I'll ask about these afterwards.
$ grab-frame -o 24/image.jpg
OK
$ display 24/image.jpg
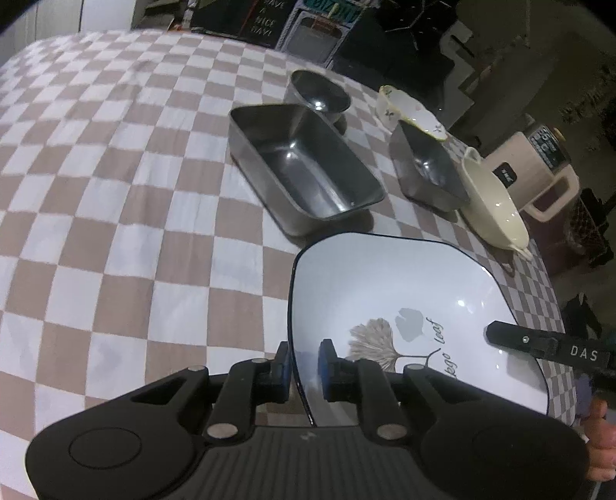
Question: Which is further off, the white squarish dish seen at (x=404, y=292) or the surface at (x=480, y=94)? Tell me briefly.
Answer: The surface at (x=480, y=94) is the farther one.

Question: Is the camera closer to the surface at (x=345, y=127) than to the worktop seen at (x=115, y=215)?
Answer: no

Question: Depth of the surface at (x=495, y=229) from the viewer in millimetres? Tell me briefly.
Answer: 345 millimeters.

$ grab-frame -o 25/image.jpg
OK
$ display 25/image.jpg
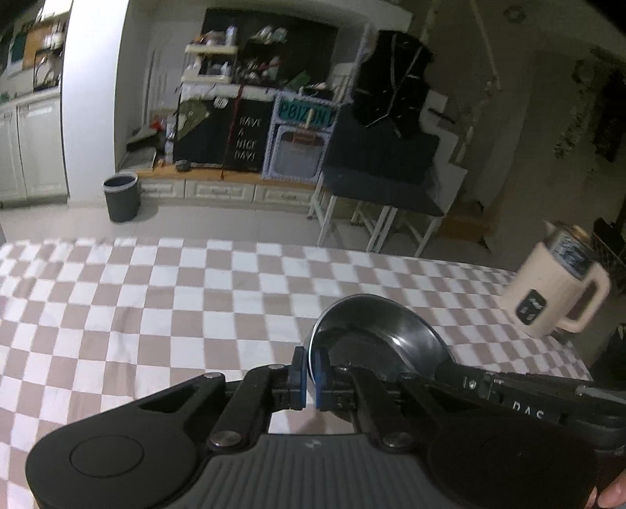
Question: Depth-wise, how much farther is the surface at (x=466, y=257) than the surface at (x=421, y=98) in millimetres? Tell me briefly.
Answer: That's about 786 millimeters.

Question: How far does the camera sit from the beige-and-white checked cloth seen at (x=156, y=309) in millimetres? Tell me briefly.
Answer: Roughly 328 millimeters.

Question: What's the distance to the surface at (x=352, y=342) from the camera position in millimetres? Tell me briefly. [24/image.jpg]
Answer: 189 millimeters, roughly.

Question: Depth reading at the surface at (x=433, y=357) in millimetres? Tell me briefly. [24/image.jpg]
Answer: About 201 millimeters.

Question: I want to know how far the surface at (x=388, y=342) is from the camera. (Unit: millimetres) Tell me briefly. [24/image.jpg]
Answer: Somewhere near 199 millimeters.

